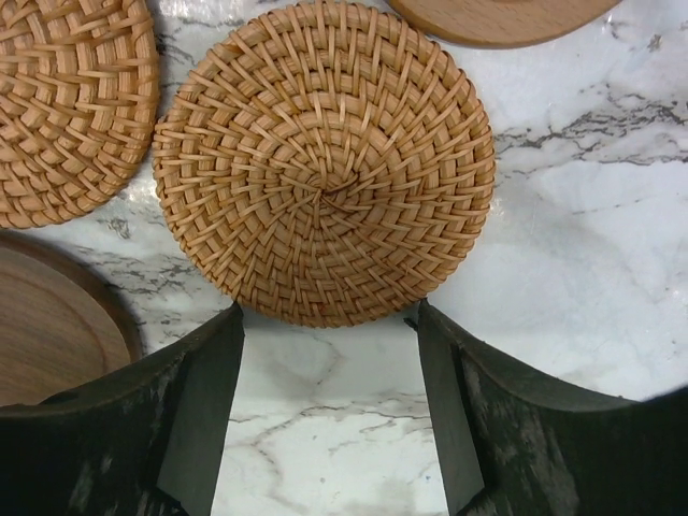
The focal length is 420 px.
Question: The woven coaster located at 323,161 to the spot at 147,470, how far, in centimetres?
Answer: 8.4cm

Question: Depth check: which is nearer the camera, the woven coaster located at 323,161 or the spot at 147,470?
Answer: the spot at 147,470

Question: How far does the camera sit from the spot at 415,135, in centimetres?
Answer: 11.7cm

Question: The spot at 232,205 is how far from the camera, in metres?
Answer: 0.126m

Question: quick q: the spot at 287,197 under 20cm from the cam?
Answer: yes

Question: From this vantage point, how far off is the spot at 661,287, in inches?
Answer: 5.8in

